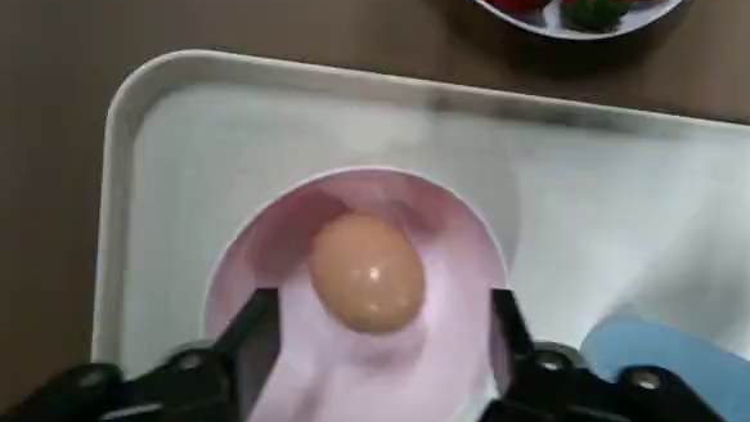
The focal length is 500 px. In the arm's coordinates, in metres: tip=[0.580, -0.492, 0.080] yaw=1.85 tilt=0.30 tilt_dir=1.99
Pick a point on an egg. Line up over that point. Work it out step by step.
Egg: at (367, 272)
Spot straight below the gripper: (379, 301)
Error right in the picture ~ -0.003 m
Error up in the picture ~ 0.010 m
Picture right, in the arm's axes = (cos(yaw), sin(yaw)) = (cos(1.85), sin(1.85)) = (-0.276, 0.961)
Picture up, in the arm's axes = (-sin(yaw), cos(yaw)) = (-0.961, -0.276)
Move = error right * picture right + error up * picture up = -0.003 * (-0.276, 0.961) + 0.010 * (-0.961, -0.276) = (-0.009, -0.006) m
Goal = tip + move = (0.580, -0.492) + (-0.009, -0.006) = (0.571, -0.498) m
Distance to move = sqrt((-0.009)**2 + (-0.006)**2) = 0.011 m
Lined up before moving (within 0.02 m)? 0.011 < 0.02, so yes
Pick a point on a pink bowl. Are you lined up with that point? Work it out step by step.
Pink bowl: at (431, 380)
Spot straight below the gripper: (379, 301)
Error right in the picture ~ 0.034 m
Error up in the picture ~ -0.059 m
Picture right, in the arm's axes = (cos(yaw), sin(yaw)) = (cos(1.85), sin(1.85)) = (-0.276, 0.961)
Picture up, in the arm's axes = (-sin(yaw), cos(yaw)) = (-0.961, -0.276)
Move = error right * picture right + error up * picture up = 0.034 * (-0.276, 0.961) + (-0.059) * (-0.961, -0.276) = (0.047, 0.049) m
Goal = tip + move = (0.580, -0.492) + (0.047, 0.049) = (0.627, -0.443) m
Distance to move = sqrt(0.047**2 + 0.049**2) = 0.068 m
Lined up (within 0.02 m)? 0.068 >= 0.02, so no
